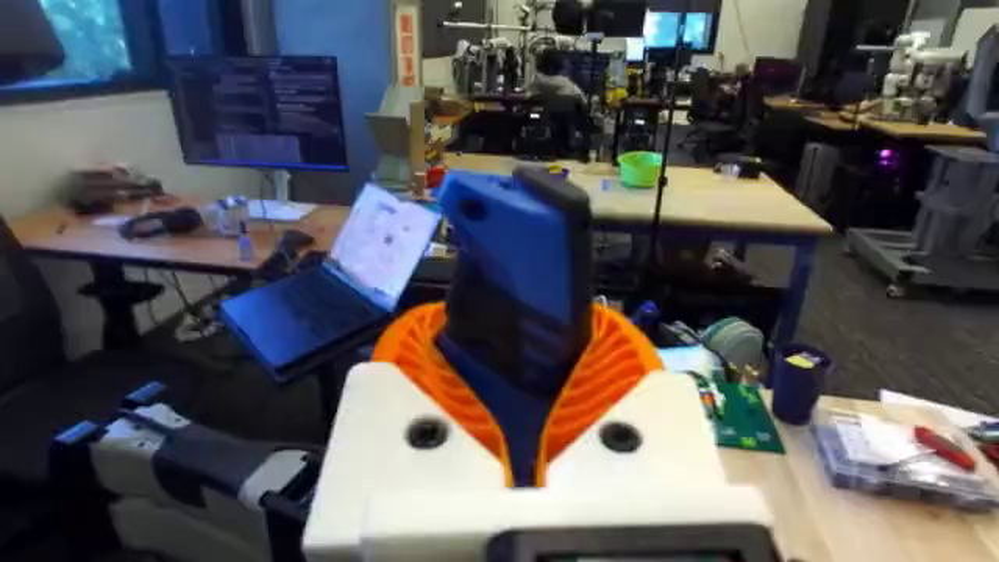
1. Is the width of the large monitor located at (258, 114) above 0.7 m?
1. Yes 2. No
2
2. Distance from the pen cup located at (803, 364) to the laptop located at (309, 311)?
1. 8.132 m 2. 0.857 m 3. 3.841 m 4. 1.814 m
2
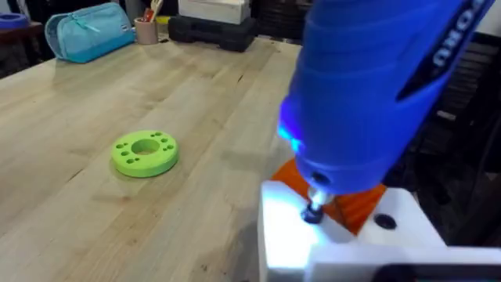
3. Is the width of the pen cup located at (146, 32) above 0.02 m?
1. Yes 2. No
1
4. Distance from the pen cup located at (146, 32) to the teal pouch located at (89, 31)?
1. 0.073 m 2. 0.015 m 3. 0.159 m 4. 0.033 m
3
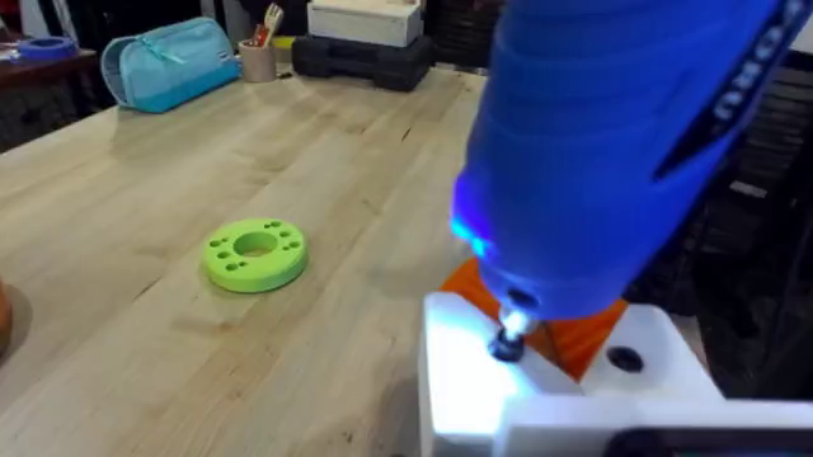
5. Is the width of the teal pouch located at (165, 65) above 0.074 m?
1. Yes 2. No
1
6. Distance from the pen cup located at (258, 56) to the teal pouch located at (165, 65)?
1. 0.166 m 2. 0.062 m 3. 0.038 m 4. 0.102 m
1
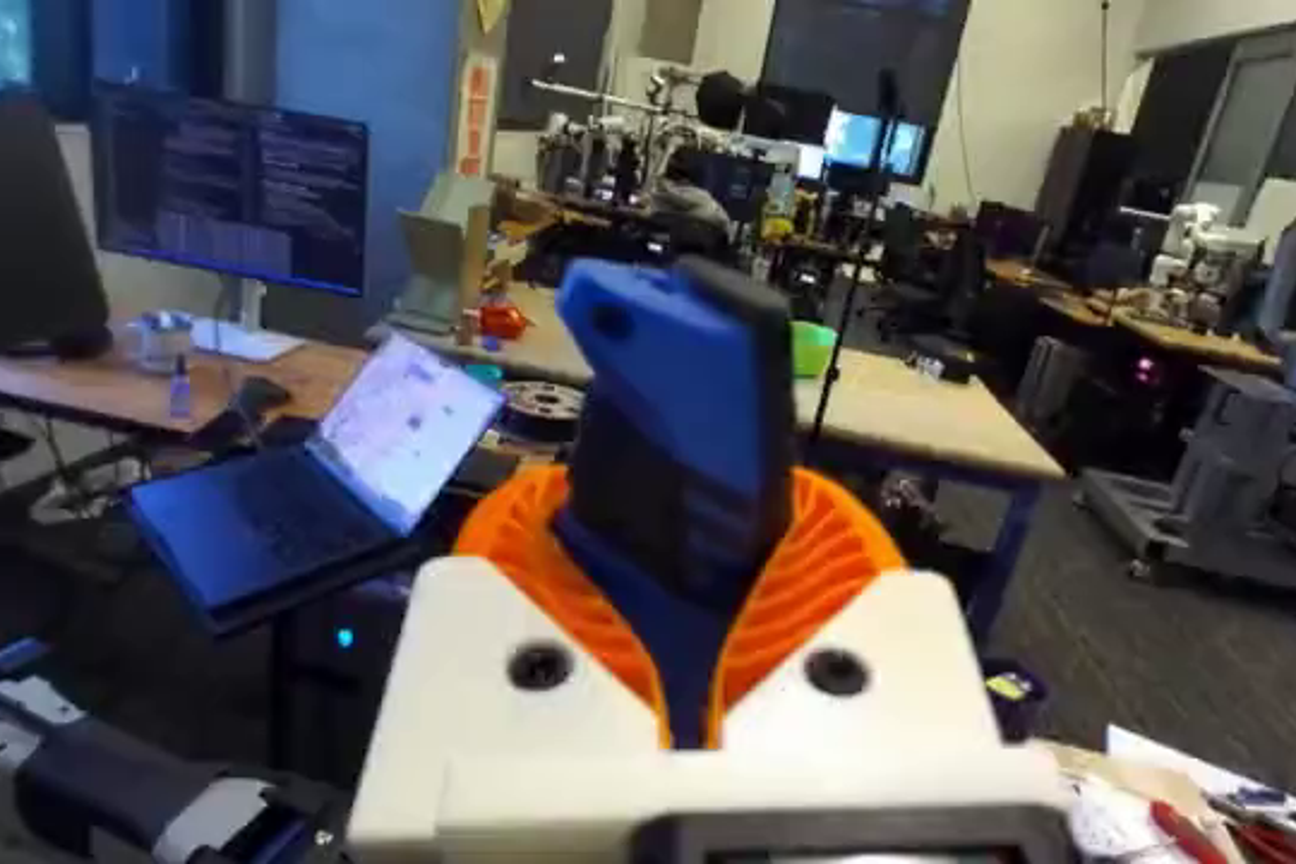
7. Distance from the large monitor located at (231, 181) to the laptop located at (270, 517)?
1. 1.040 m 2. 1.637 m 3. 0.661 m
1
